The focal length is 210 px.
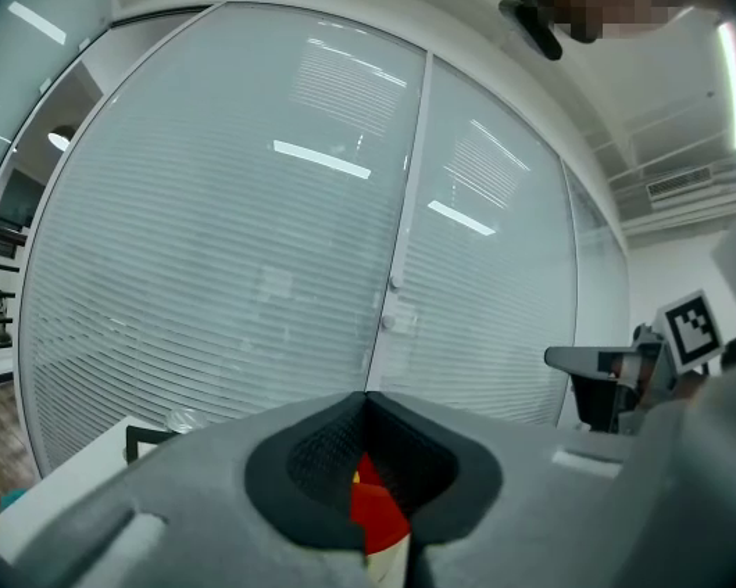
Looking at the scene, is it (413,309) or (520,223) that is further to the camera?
(520,223)

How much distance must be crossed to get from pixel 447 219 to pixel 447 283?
19.2 cm

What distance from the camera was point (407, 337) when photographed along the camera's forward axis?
51.2 centimetres

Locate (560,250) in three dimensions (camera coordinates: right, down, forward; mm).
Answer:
(958, -219, 816)

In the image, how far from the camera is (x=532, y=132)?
0.872 meters

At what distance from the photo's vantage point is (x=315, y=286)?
45.0 cm

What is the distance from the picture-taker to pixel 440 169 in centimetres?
58.6

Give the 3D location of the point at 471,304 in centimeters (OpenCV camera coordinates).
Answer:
(30.9, 3.1, 58.7)

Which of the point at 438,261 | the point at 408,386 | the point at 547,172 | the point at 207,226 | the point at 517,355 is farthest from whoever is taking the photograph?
the point at 547,172

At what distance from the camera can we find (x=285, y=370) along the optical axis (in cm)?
41.7

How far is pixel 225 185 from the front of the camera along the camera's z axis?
0.390 metres

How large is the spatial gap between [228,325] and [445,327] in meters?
0.527

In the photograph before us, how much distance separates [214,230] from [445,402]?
2.386 ft

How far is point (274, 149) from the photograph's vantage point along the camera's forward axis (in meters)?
0.429

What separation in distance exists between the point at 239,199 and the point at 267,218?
0.081 metres

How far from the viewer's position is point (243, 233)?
15.86 inches

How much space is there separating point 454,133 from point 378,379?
0.859 meters

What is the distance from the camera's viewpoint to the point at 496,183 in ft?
2.219

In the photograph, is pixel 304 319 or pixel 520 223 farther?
pixel 520 223

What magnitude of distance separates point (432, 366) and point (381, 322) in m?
0.202

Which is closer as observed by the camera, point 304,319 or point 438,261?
point 304,319

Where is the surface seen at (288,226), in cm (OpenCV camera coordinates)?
(-17.7, -15.0, 43.6)

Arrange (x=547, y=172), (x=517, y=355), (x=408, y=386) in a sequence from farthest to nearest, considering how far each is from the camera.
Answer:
1. (x=547, y=172)
2. (x=517, y=355)
3. (x=408, y=386)
